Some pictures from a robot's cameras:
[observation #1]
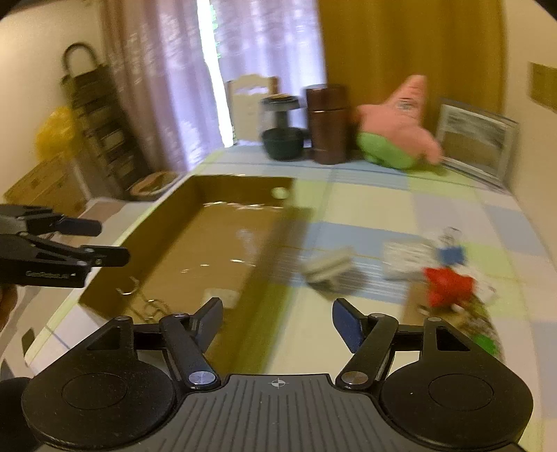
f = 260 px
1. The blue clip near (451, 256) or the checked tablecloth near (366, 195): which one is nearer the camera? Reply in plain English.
Of the blue clip near (451, 256) and the checked tablecloth near (366, 195), the one in front from the camera's view is the blue clip.
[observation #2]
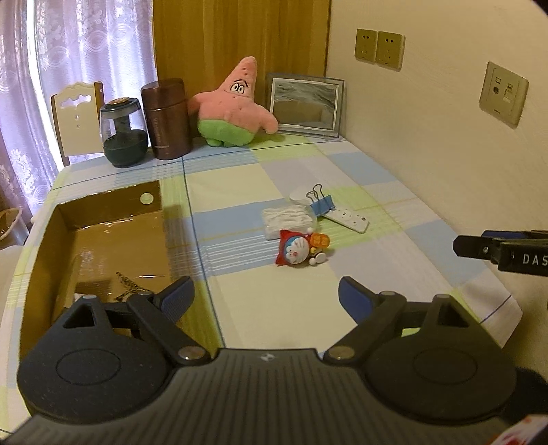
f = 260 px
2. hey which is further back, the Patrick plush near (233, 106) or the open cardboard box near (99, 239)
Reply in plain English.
Of the Patrick plush near (233, 106) and the open cardboard box near (99, 239), the one with the larger depth is the Patrick plush.
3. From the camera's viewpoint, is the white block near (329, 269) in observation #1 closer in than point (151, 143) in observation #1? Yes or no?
yes
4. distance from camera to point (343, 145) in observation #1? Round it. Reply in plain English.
Along the camera's viewing axis, point (343, 145) in observation #1 is 59 cm out.
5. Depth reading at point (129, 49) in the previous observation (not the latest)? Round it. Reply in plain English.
The image puts point (129, 49) in the previous observation (not the latest) at a depth of 135 cm.
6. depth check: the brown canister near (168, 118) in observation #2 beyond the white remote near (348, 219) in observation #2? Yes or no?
yes
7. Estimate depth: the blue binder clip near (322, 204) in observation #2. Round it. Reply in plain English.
The depth of the blue binder clip near (322, 204) in observation #2 is 42 cm.
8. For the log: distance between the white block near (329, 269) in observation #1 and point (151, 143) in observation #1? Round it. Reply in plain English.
The straight-line distance between the white block near (329, 269) in observation #1 and point (151, 143) in observation #1 is 214 cm.
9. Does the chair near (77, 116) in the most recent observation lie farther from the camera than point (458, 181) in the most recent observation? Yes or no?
yes
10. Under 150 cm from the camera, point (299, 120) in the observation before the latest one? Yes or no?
yes
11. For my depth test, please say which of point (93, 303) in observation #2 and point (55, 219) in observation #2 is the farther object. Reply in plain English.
Between point (93, 303) in observation #2 and point (55, 219) in observation #2, the object deeper in the scene is point (55, 219) in observation #2.
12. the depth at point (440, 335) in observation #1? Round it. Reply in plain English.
The camera sees point (440, 335) in observation #1 at a depth of 7 cm.
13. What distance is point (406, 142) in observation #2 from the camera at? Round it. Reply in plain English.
From where the picture was taken, point (406, 142) in observation #2 is about 50 cm away.
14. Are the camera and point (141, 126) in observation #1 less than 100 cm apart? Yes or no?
no
